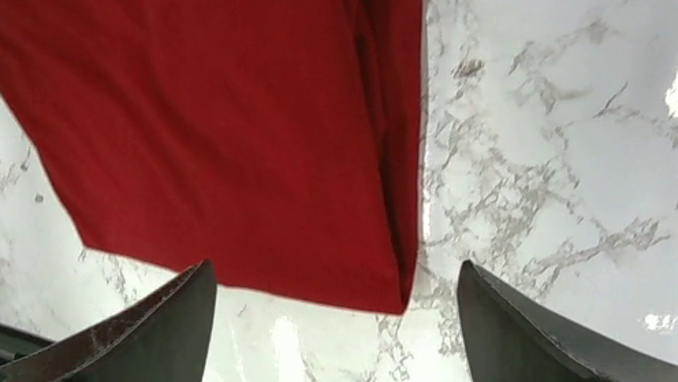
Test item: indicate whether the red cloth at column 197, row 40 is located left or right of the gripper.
left
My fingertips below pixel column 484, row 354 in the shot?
No.
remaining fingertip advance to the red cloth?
That'd be 14.2 cm.
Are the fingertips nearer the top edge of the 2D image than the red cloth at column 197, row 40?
No.
